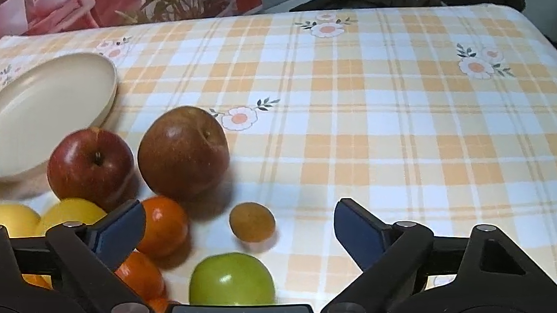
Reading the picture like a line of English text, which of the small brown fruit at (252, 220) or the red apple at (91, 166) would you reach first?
the red apple

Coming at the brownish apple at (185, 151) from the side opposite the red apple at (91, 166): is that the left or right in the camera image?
right

